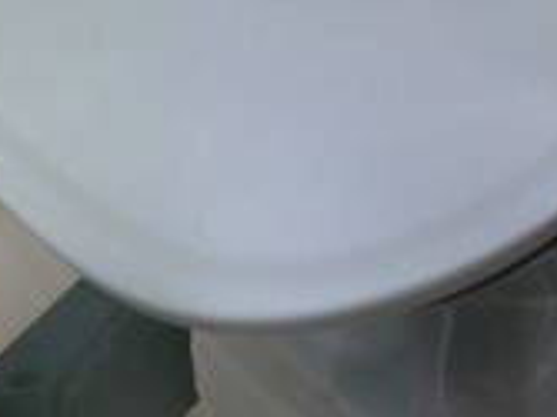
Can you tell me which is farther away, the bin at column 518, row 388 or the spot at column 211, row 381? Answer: The spot at column 211, row 381.
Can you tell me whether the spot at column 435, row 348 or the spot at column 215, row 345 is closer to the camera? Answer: The spot at column 435, row 348.
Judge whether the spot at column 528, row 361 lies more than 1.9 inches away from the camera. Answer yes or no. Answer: Yes.
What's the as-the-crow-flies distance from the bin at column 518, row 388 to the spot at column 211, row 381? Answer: Roughly 4.9 inches.
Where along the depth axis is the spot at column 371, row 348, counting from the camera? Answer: Roughly 4.3 inches.
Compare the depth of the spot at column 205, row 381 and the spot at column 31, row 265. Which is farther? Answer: The spot at column 31, row 265.
